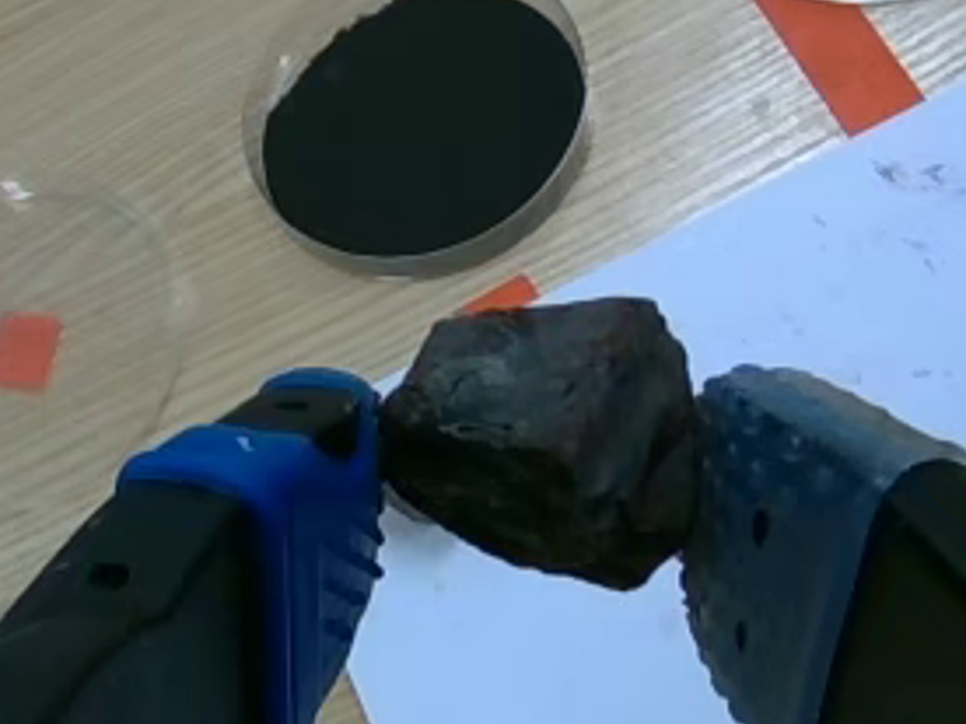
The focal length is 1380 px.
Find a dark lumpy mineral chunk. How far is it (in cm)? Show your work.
Position in the image: (547, 435)
Edges: (383, 444), (694, 444)
Size in pixels = 694 − 383 = 311 px
Actual size ≈ 3.2 cm
Depth = focal length × actual size ÷ size in pixels = 1380 × 3.2 ÷ 311 = 14.2 cm
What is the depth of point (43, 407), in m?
0.354
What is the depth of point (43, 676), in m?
0.090
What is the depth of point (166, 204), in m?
0.366
